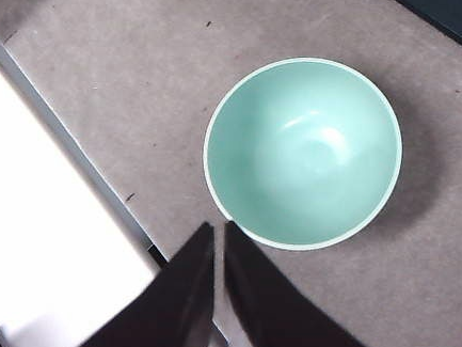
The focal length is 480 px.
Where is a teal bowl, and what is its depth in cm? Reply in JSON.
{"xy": [304, 145], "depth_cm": 34.5}
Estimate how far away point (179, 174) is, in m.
0.37
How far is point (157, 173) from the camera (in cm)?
37.7
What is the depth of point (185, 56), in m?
0.40
